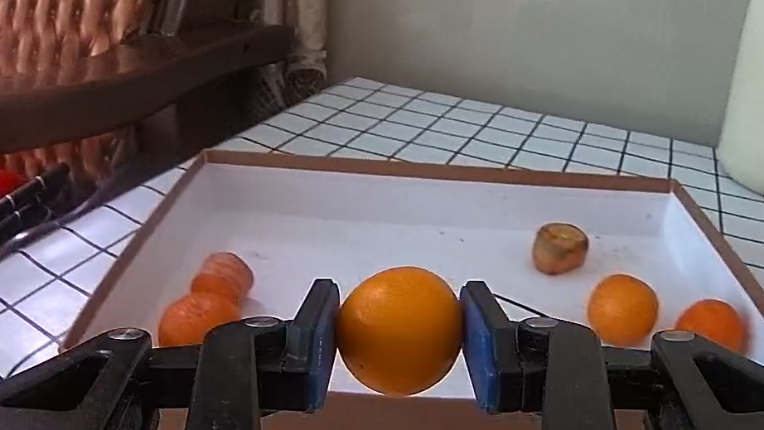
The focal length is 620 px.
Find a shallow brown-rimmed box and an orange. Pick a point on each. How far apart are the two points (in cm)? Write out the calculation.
Shallow brown-rimmed box: pixel (302, 219), depth ≈ 40.9 cm
Orange: pixel (398, 327), depth ≈ 12.9 cm
Offset across the image ≈ 6.6 cm
Depth offset = 40.9 - 12.9 = 28.0 cm
Total distance = √(offset across the image² + depth offset²) = √(6.6² + 28.0²) = 28.8 cm
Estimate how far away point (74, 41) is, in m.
0.637
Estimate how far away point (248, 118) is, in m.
0.712
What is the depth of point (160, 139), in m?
0.609
